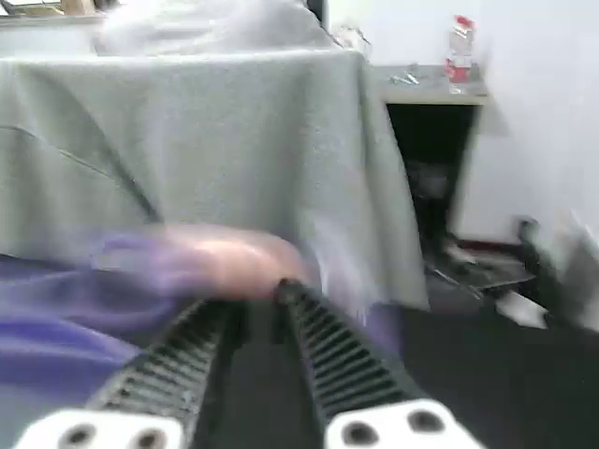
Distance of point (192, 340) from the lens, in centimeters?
10.0 cm
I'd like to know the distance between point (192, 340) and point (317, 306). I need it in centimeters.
3.3 cm
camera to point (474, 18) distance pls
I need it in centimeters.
142.0 cm
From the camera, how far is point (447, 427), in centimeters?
7.4 cm
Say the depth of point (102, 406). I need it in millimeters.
79 mm
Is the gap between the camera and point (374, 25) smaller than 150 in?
Yes
